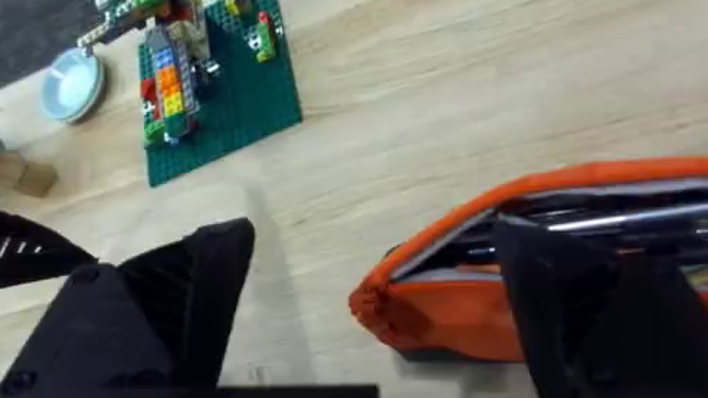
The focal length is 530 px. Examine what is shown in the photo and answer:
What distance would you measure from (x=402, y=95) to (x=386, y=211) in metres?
0.092

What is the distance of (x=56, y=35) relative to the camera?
6.545ft

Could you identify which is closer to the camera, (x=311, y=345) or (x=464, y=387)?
(x=464, y=387)

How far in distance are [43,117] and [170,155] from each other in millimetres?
203

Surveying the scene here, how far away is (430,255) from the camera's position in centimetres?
26.2

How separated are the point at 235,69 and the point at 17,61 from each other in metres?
2.009

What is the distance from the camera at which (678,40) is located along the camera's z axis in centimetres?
32.6

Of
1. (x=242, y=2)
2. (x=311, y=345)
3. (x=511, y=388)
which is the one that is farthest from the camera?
(x=242, y=2)

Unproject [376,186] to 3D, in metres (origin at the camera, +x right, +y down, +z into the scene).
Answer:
(0.017, -0.010, 0.390)

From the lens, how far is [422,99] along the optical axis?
393mm

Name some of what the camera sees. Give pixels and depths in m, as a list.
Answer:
- bag (456, 319): 0.266 m
- small pale dish (72, 86): 0.557 m

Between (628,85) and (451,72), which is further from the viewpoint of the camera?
(451,72)

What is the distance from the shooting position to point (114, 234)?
1.607 feet

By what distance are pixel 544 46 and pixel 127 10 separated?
0.310m

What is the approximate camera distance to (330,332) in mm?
376

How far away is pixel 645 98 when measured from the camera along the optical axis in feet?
1.071

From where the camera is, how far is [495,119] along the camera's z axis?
364mm

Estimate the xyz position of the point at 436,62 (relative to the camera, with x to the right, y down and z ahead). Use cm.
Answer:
(6.3, -10.3, 39.5)
